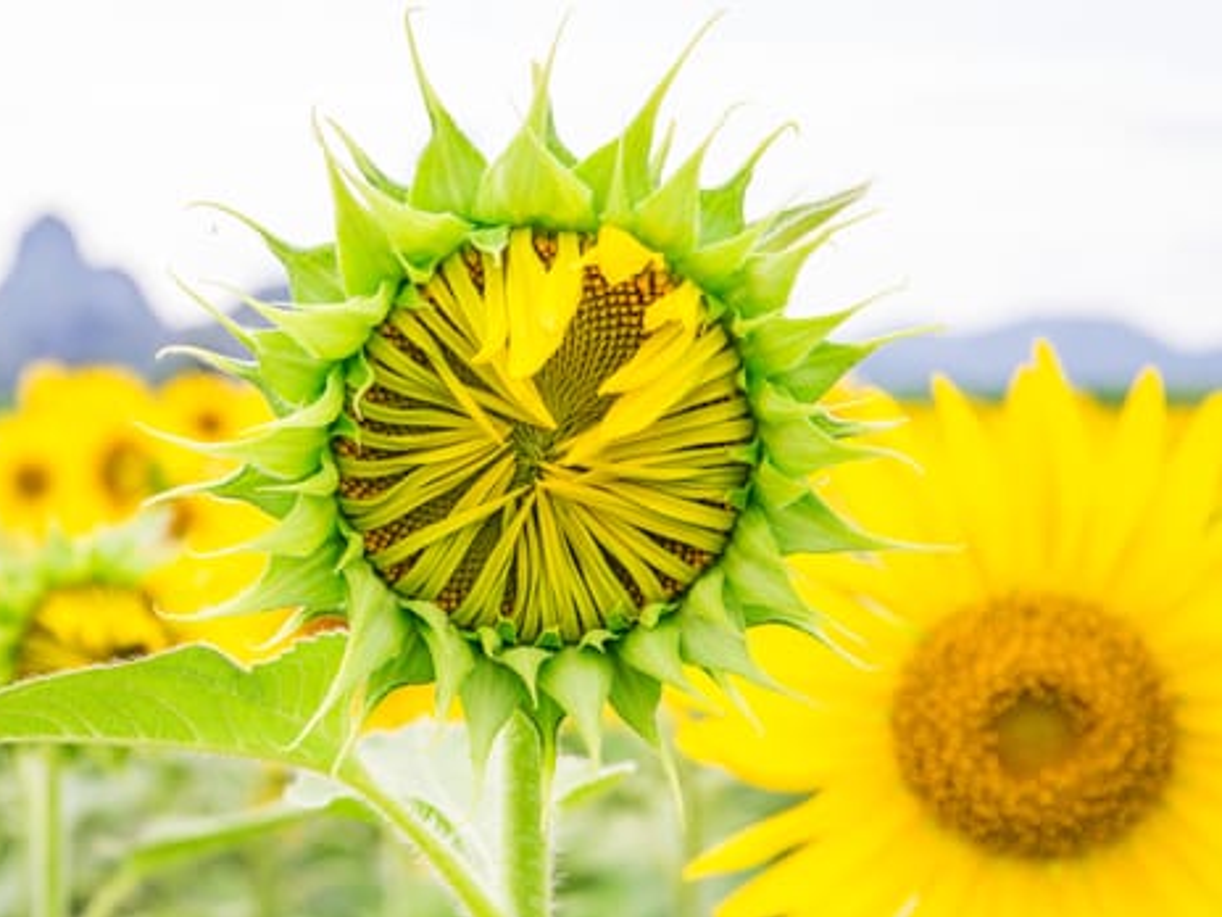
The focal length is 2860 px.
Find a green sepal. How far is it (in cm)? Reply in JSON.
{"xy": [443, 154], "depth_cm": 62.5}
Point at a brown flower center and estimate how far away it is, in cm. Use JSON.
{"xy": [1036, 725], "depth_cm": 91.9}
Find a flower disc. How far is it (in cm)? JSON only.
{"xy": [530, 444], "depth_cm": 63.5}
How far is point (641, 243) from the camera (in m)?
0.625
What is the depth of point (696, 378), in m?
0.627
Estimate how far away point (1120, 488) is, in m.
0.898
